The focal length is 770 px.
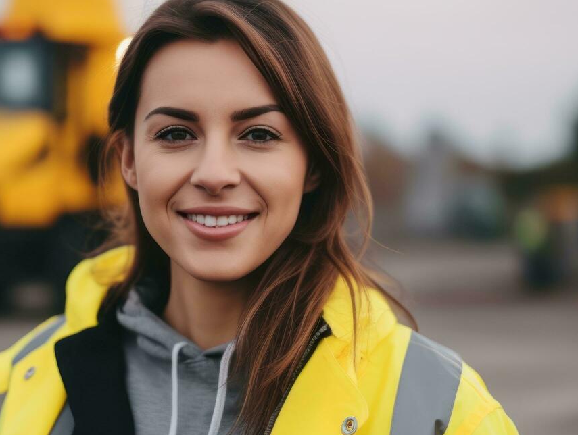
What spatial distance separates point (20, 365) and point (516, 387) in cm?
525

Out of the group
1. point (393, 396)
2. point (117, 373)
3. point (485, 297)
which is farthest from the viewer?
point (485, 297)

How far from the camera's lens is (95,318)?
1.77 m

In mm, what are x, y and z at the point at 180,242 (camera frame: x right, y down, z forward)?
(-211, 50, 1504)

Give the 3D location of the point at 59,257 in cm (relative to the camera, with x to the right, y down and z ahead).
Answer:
(-243, 43, 814)

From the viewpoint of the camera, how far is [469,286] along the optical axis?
1396 cm

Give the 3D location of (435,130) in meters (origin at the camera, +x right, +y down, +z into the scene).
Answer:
(5.94, -3.51, 31.43)

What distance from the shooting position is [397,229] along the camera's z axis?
30.7 m

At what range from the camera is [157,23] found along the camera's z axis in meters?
1.52

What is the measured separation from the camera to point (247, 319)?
1.55 meters

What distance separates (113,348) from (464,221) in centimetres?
2771

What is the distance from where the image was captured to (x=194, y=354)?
5.26 feet

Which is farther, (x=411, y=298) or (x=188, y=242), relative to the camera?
(x=411, y=298)

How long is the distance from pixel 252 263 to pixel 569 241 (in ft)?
43.3

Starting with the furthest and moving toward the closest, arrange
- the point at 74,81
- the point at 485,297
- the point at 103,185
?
the point at 485,297 → the point at 74,81 → the point at 103,185

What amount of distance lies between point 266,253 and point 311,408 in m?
0.32

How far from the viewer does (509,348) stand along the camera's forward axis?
7.97 metres

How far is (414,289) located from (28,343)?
12312mm

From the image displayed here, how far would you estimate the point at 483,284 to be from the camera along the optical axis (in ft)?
46.8

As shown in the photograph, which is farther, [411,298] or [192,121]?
[411,298]

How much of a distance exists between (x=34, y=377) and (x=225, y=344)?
0.45 m

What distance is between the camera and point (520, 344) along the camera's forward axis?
325 inches
